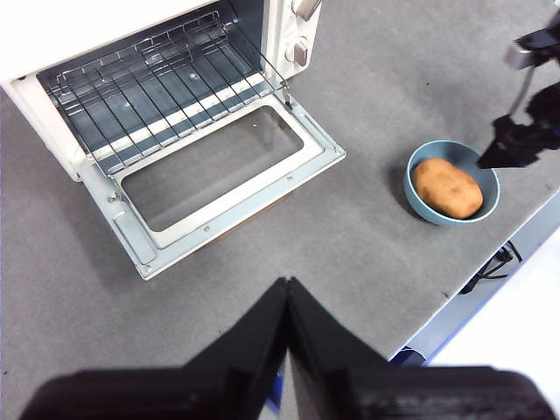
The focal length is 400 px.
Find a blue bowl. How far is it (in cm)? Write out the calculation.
Pixel: (461, 155)
Endpoints: (403, 182), (498, 182)
Apparent size = 498 - 403 = 95 px
Real size ≈ 12.0 cm
Depth = focal length · real size / apparent size = 400 · 12.0 / 95 = 50.5 cm
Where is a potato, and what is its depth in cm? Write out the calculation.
Pixel: (444, 185)
Endpoints: (414, 170), (480, 208)
Apparent size = √((480 - 414)² + (208 - 170)²) = 76 px
Real size ≈ 9.4 cm
Depth = focal length · real size / apparent size = 400 · 9.4 / 76 = 49.5 cm
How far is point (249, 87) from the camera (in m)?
0.56
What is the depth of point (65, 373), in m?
0.42
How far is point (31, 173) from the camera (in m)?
0.51
